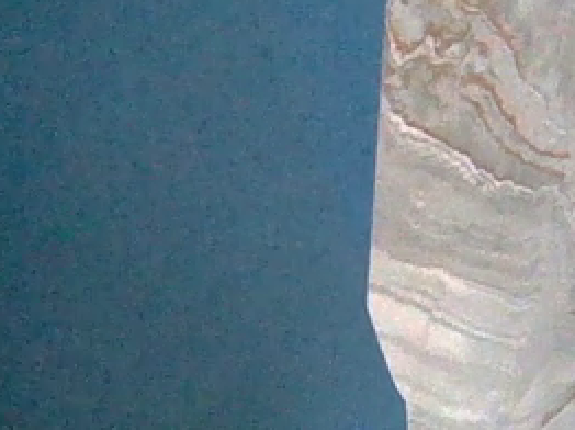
Distance of the surface at (174, 88) relative to the surface at (132, 347)?
The segment joining the surface at (132, 347) and the surface at (174, 88) has a length of 2.1 cm.
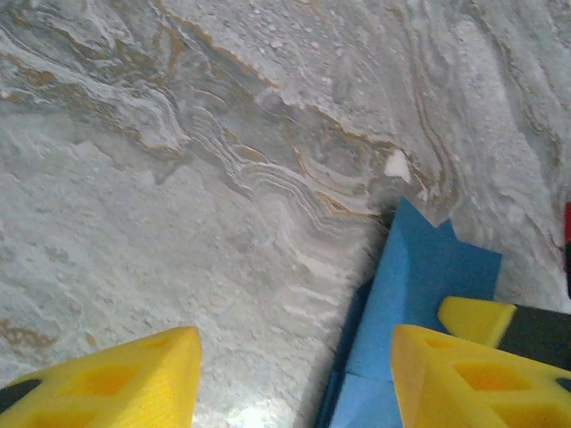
Distance of the surface at (393, 20) relative to the surface at (521, 98)?
The segment joining the surface at (521, 98) and the surface at (393, 20) has a length of 14.4 cm.
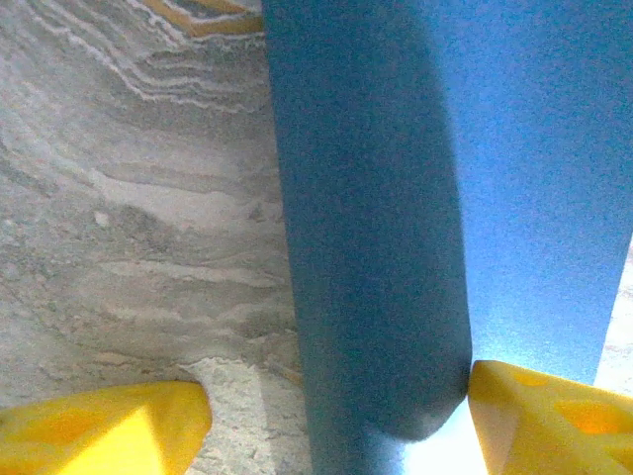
Distance of the surface at (520, 130) relative to the surface at (315, 251)?
The segment joining the surface at (315, 251) and the surface at (520, 130) has a length of 4.7 cm.
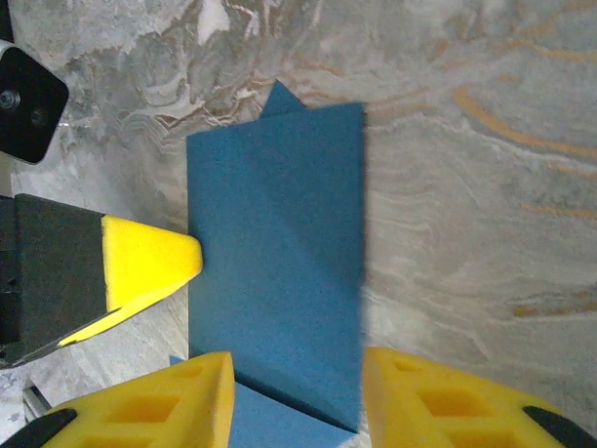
Distance of the surface at (209, 313) relative to the surface at (379, 437)?
The segment joining the surface at (379, 437) and the surface at (209, 313) has a length of 10.5 cm.
